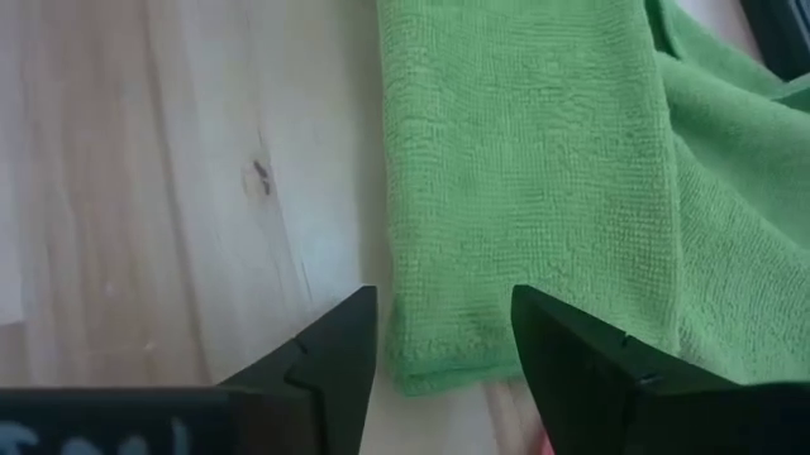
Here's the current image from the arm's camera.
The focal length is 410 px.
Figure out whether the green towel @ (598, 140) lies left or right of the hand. right
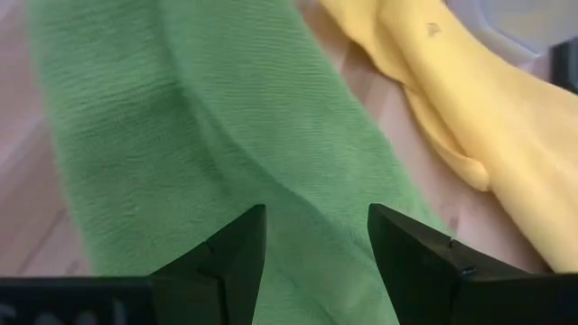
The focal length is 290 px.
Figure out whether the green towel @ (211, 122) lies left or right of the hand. left
